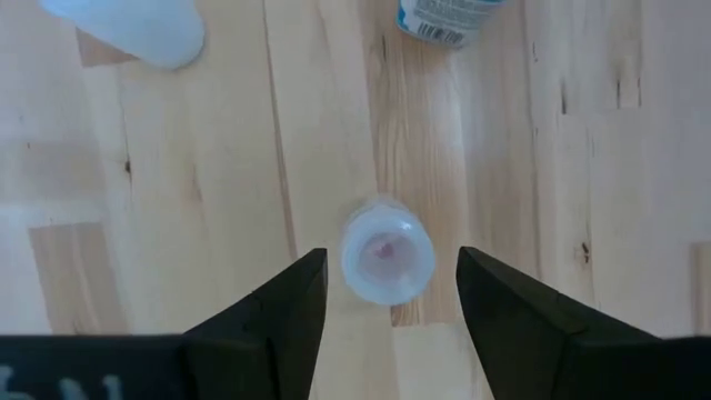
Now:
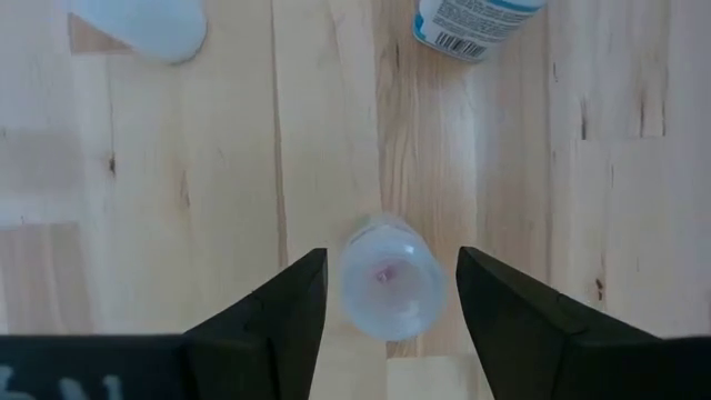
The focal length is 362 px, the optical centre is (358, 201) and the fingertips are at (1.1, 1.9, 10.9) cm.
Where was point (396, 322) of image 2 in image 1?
[393, 289]
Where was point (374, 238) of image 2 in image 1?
[372, 217]
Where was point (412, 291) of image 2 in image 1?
[409, 262]
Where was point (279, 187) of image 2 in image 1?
[282, 178]
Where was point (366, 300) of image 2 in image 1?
[365, 272]
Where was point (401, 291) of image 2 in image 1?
[399, 263]
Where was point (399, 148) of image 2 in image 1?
[391, 133]
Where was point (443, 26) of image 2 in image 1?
[423, 17]
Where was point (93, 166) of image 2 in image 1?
[111, 168]
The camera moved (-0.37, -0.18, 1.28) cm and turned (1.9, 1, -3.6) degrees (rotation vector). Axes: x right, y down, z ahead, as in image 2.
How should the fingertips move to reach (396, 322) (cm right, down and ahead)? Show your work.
Match in image 1: (393, 289)
Lens distortion: small
Corrected for the turn = (393, 289) rotated by (-1.9, -1, 3.6) degrees = (381, 304)
Shift in y = 304 − 322 = -18 px
Pixels from centre = 304 − 201 = 103 px
Depth = (focal length × move down − pixels from centre × move ahead) / shift = (362 × (-0.18) − 103 × 1.28) / (-18) = (-65.16 − 131.84) / (-18) = -197 / (-18) = 10.9 cm
Right of the camera = (x − centre x) × depth / focal length = (396 − 358) × 10.9 / 362 = 1.1 cm
Down from the camera = (y − centre y) × depth / focal length = (322 − 201) × 10.9 / 362 = 3.6 cm
Offset = (right, down, depth) − fingertips = (1.1, 3.6, 10.9) − (1.1, 1.9, 10.9) = (0.0, 1.7, 0.0) cm
Between the fingers? maybe
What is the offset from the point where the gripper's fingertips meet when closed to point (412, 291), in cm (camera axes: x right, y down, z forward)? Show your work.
Match in image 1: (409, 262)
Lens distortion: small
Corrected for the turn = (409, 262) rotated by (-1.9, -1, 3.6) degrees = (399, 277)
Shift in y = 277 − 291 = -14 px
Pixels from centre = 277 − 201 = 76 px
Depth = (focal length × move down − pixels from centre × move ahead) / shift = (362 × (-0.18) − 76 × 1.28) / (-14) = (-65.16 − 97.28) / (-14) = -162.44 / (-14) = 11.6 cm
Right of the camera = (x − centre x) × depth / focal length = (412 − 358) × 11.6 / 362 = 1.7 cm
Down from the camera = (y − centre y) × depth / focal length = (291 − 201) × 11.6 / 362 = 2.9 cm
Offset = (right, down, depth) − fingertips = (1.7, 2.9, 11.6) − (1.1, 1.9, 10.9) = (0.6, 1.0, 0.7) cm
Between the fingers? maybe
